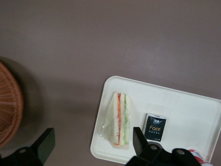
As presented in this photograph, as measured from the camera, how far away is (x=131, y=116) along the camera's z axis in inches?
16.17

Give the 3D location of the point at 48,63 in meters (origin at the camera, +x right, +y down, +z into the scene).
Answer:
(-0.188, -0.065, 0.398)

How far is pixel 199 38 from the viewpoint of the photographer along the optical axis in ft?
1.26

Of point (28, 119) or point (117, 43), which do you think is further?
point (28, 119)

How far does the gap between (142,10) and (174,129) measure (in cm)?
36.7

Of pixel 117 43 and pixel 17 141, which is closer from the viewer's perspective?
pixel 117 43

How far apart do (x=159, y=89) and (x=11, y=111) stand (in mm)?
449

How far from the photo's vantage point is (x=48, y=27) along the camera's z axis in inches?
15.23

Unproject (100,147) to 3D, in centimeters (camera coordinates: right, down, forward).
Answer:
(-3.6, 19.7, 42.2)

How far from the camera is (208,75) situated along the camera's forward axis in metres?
0.40

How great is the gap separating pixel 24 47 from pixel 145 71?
36.4 centimetres

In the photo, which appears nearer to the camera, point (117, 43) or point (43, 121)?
point (117, 43)

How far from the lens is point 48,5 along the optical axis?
38.1cm

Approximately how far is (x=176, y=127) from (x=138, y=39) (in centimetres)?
29.0

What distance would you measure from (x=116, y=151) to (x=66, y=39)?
379 mm

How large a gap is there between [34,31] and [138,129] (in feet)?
1.33

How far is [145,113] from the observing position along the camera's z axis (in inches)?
16.10

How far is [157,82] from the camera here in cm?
40.0

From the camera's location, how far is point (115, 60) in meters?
0.40

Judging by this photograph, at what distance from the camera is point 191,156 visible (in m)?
0.10

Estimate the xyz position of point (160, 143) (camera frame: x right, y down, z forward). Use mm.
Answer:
(154, 185, 418)
